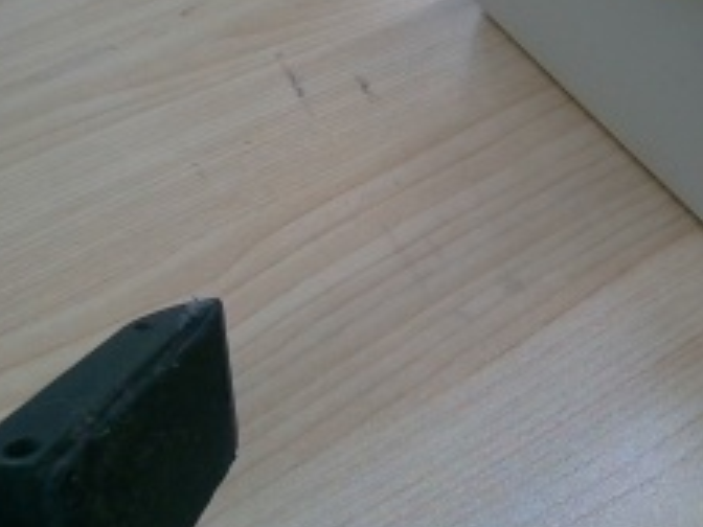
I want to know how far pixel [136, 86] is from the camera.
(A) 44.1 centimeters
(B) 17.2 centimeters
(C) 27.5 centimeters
(C) 27.5 centimeters
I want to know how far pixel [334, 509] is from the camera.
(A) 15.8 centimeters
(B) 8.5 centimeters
(A) 15.8 centimeters
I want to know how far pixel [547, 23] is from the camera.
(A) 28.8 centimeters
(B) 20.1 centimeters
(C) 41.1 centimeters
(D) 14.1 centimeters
(B) 20.1 centimeters
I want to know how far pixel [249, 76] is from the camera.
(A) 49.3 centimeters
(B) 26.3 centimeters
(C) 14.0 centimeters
(B) 26.3 centimeters
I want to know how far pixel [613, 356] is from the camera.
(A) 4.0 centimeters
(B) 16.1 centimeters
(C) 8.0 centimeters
(B) 16.1 centimeters
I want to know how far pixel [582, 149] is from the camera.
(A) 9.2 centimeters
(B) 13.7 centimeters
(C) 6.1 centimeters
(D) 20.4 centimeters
(D) 20.4 centimeters
